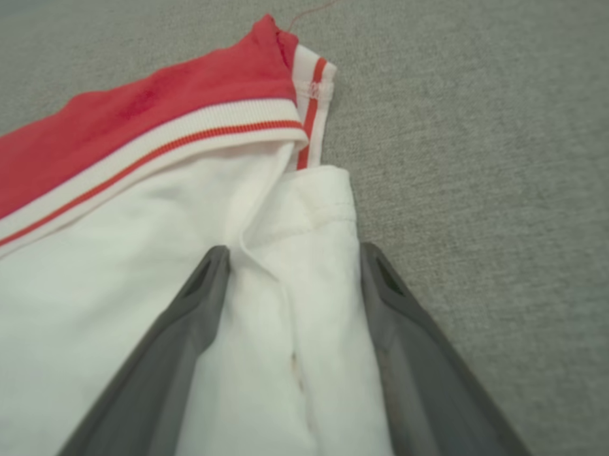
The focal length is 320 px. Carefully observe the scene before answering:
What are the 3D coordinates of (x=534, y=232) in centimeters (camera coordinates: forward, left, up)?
(9.2, -6.3, -0.1)

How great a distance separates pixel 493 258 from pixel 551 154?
41 mm

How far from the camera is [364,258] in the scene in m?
0.092

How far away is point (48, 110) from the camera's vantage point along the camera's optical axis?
151 millimetres

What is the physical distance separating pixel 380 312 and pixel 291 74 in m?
0.089

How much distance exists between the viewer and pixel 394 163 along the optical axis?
0.108 metres

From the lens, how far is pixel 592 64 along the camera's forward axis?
117 millimetres

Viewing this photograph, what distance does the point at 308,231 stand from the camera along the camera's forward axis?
0.325ft

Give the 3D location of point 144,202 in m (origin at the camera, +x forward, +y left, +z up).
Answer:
(0.105, 0.054, 0.009)

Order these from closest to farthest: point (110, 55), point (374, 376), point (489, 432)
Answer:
1. point (489, 432)
2. point (374, 376)
3. point (110, 55)

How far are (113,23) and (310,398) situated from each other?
0.237 meters

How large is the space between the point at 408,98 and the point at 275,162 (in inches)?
2.19

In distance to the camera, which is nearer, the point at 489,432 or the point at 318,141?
the point at 489,432

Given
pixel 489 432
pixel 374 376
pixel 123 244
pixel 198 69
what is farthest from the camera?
pixel 198 69

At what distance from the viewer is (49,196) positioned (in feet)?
0.365

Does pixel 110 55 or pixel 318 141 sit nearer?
pixel 318 141

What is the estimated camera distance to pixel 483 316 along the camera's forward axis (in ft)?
0.277

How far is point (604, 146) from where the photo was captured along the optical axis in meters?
0.101

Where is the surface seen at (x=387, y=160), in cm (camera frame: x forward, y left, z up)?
(10.9, -2.7, 2.2)

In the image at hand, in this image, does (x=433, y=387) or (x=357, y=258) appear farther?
(x=357, y=258)

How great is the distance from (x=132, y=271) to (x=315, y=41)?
4.86 inches

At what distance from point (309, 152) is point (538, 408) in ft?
0.303

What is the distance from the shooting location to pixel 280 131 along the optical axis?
0.104 meters
